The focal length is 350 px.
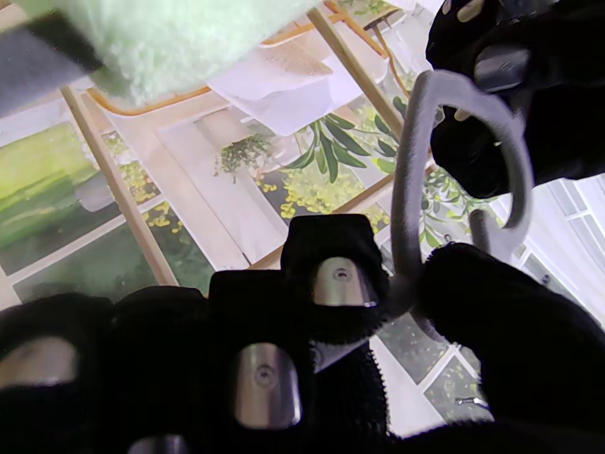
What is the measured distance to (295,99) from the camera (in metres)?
0.615

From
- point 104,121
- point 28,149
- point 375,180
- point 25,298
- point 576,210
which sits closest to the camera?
point 25,298

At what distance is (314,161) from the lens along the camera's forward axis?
1.901 ft

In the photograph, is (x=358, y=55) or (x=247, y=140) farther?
(x=358, y=55)

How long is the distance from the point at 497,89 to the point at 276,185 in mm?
404

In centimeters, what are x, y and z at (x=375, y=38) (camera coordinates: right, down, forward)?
(13.9, -36.6, 69.2)

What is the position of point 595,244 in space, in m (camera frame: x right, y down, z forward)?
(0.568, 0.034, 0.753)

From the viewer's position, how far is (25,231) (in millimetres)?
387

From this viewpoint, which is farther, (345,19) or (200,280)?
(345,19)

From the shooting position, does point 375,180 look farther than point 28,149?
Yes

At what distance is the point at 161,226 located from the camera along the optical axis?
437 millimetres

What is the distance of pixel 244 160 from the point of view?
0.526m

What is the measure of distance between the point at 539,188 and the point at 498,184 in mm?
674

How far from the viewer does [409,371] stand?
486 mm

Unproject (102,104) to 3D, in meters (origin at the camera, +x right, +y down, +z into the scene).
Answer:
(-0.305, -0.187, 0.490)

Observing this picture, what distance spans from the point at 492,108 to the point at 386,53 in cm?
62.0

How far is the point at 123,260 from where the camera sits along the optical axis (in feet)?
1.346

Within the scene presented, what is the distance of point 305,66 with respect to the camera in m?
0.643

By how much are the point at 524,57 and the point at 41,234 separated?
0.486 metres

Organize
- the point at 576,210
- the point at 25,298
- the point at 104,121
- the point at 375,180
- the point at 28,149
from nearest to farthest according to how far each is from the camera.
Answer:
the point at 25,298
the point at 28,149
the point at 104,121
the point at 375,180
the point at 576,210

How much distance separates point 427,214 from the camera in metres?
0.636

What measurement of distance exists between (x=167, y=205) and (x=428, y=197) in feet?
1.508

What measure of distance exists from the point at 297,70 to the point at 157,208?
1.220 feet
